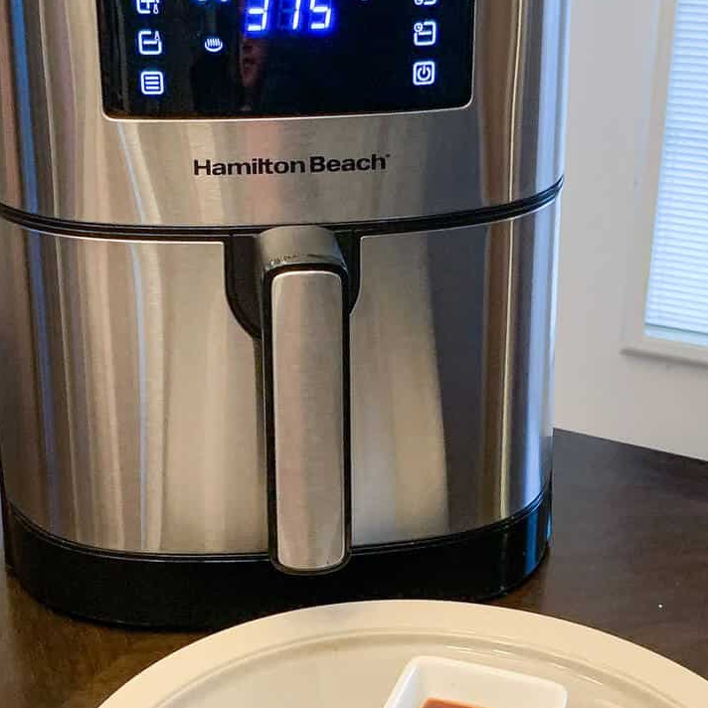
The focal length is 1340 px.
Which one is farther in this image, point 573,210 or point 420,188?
point 573,210

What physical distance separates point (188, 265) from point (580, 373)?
1.50m

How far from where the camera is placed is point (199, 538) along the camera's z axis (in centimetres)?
71

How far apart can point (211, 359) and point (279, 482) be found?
0.24ft

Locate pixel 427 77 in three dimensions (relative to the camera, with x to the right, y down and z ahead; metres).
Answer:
(0.04, -0.13, 0.66)

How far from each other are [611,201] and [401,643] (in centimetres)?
139

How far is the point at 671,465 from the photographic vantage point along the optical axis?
0.92 m

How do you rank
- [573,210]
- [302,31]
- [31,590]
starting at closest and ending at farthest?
1. [302,31]
2. [31,590]
3. [573,210]

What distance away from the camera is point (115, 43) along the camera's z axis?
633mm

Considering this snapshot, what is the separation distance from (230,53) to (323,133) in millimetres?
58

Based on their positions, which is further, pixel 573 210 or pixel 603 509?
pixel 573 210

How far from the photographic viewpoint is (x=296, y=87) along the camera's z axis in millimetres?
645

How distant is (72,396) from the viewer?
700 millimetres

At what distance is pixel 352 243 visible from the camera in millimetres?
673

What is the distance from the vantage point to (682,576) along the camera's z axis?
0.78 meters

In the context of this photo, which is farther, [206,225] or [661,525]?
[661,525]

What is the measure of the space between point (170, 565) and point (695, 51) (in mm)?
1399

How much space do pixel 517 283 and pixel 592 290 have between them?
1350mm

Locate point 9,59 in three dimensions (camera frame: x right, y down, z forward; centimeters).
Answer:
(-17, -14, 66)

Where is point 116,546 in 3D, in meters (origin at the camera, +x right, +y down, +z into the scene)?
(-0.13, 0.10, 0.72)

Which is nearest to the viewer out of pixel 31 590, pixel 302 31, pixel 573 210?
pixel 302 31

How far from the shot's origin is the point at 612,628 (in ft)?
2.41

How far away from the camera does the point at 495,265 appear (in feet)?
2.32
